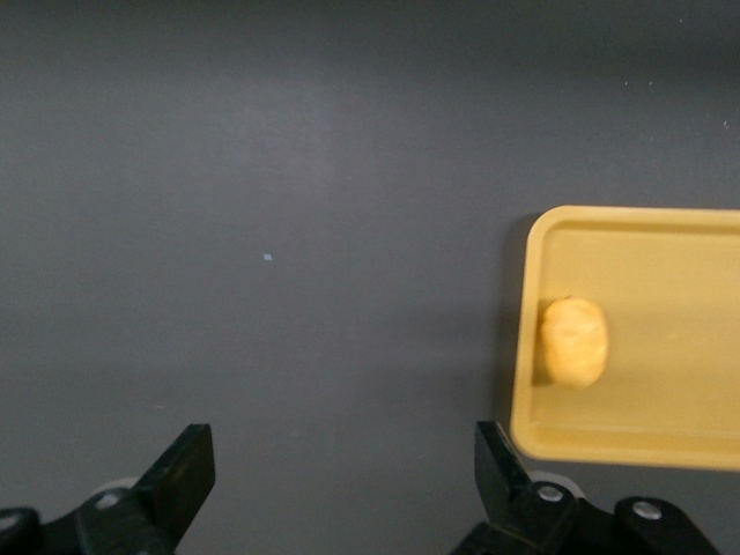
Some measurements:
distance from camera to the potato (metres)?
~0.432 m
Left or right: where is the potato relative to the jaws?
Right
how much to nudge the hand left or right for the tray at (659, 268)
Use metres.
Right: 0.306 m
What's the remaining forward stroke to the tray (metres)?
~0.302 m
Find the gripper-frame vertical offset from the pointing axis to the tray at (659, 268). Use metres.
Up: 0.050 m
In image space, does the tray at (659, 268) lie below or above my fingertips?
Above
